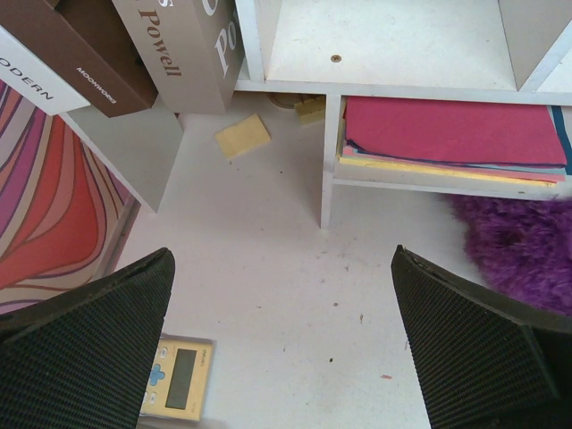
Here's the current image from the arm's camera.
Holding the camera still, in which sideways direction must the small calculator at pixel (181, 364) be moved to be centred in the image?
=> right
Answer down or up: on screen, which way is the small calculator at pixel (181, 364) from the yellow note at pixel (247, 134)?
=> down
